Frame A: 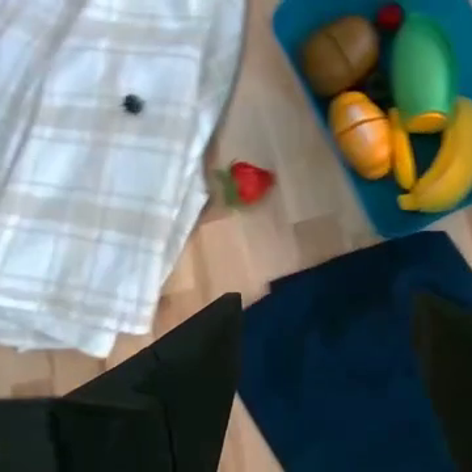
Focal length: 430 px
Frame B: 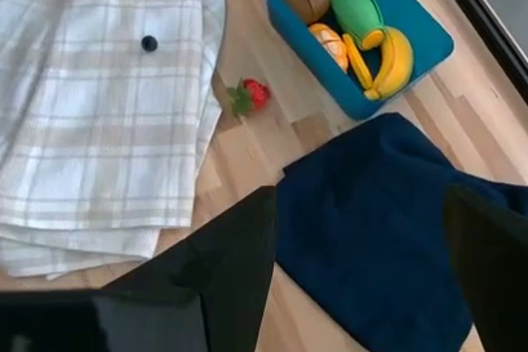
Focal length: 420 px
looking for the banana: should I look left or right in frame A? right
